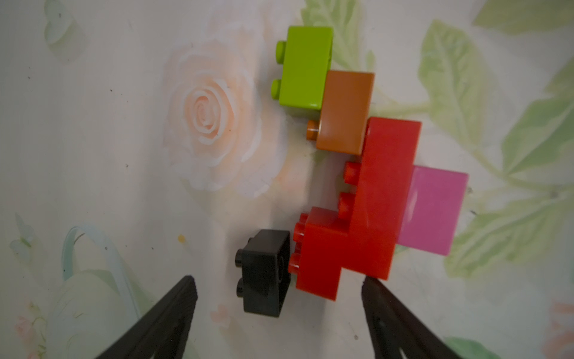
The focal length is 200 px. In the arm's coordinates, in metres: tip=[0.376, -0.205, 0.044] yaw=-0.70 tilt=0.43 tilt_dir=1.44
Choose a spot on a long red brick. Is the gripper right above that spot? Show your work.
Long red brick: pixel (384, 192)
Spot straight below the gripper: (286, 272)
Offset right in the image ≈ 0.045 m
Offset up in the image ≈ 0.043 m
Image right, in the arm's axes = (cos(yaw), sin(yaw)) = (cos(-0.70), sin(-0.70)) = (0.765, -0.644)
Image up, in the arm's axes = (-sin(yaw), cos(yaw)) = (0.644, 0.765)
Move = offset right · image right + offset up · image up = 0.045 · (0.765, -0.644) + 0.043 · (0.644, 0.765) = (0.062, 0.004) m
New position = tip + move = (0.376, -0.205) + (0.062, 0.004) = (0.438, -0.201) m
Length of the move = √(0.062² + 0.004²) = 0.062 m
Lined up (within 0.02 m)? 0.062 ≥ 0.02, so no
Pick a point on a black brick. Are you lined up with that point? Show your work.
Black brick: pixel (266, 272)
Spot straight below the gripper: (286, 272)
Offset right in the image ≈ -0.010 m
Offset up in the image ≈ 0.001 m
Image right, in the arm's axes = (cos(yaw), sin(yaw)) = (cos(-0.70), sin(-0.70)) = (0.765, -0.644)
Image up, in the arm's axes = (-sin(yaw), cos(yaw)) = (0.644, 0.765)
Move = offset right · image right + offset up · image up = -0.010 · (0.765, -0.644) + 0.001 · (0.644, 0.765) = (-0.007, 0.007) m
New position = tip + move = (0.376, -0.205) + (-0.007, 0.007) = (0.369, -0.198) m
Length of the move = √((-0.007)² + 0.007²) = 0.010 m
Lined up (within 0.02 m)? 0.010 < 0.02, so yes
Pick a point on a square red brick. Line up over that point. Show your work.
Square red brick: pixel (320, 264)
Spot straight below the gripper: (286, 272)
Offset right in the image ≈ 0.018 m
Offset up in the image ≈ 0.008 m
Image right, in the arm's axes = (cos(yaw), sin(yaw)) = (cos(-0.70), sin(-0.70)) = (0.765, -0.644)
Image up, in the arm's axes = (-sin(yaw), cos(yaw)) = (0.644, 0.765)
Move = offset right · image right + offset up · image up = 0.018 · (0.765, -0.644) + 0.008 · (0.644, 0.765) = (0.019, -0.005) m
New position = tip + move = (0.376, -0.205) + (0.019, -0.005) = (0.395, -0.210) m
Length of the move = √(0.019² + (-0.005)²) = 0.01965 m
Lined up before moving (within 0.02 m)? 0.01965 < 0.02, so yes
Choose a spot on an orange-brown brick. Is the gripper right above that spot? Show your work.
Orange-brown brick: pixel (344, 111)
Spot straight below the gripper: (286, 272)
Offset right in the image ≈ 0.027 m
Offset up in the image ≈ 0.076 m
Image right, in the arm's axes = (cos(yaw), sin(yaw)) = (cos(-0.70), sin(-0.70)) = (0.765, -0.644)
Image up, in the arm's axes = (-sin(yaw), cos(yaw)) = (0.644, 0.765)
Move = offset right · image right + offset up · image up = 0.027 · (0.765, -0.644) + 0.076 · (0.644, 0.765) = (0.070, 0.041) m
New position = tip + move = (0.376, -0.205) + (0.070, 0.041) = (0.446, -0.164) m
Length of the move = √(0.070² + 0.041²) = 0.081 m
Lined up (within 0.02 m)? 0.081 ≥ 0.02, so no
